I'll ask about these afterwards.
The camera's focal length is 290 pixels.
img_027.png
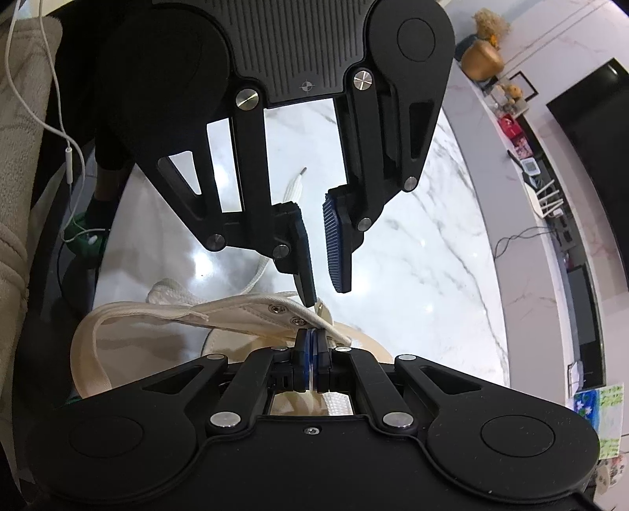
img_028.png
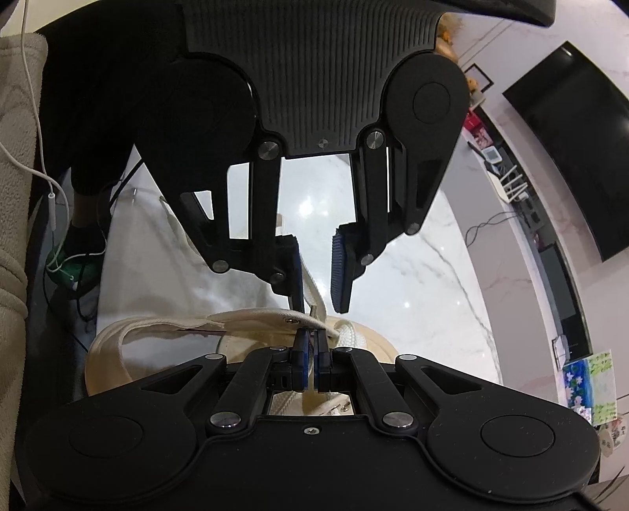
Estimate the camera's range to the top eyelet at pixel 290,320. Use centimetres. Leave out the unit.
16.1
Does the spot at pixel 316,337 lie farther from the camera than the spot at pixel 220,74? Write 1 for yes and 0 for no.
1
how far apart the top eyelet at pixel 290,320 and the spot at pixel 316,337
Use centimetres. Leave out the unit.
3.1
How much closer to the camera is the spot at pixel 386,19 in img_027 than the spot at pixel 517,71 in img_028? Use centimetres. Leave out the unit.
124.0
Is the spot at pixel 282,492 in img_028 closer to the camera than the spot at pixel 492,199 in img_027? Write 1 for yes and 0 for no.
1
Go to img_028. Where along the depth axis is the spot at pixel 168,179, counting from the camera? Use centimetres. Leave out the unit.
9.0
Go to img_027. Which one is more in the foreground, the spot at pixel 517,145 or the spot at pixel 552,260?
spot at pixel 552,260
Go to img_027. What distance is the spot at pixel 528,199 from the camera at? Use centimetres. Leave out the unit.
115.2
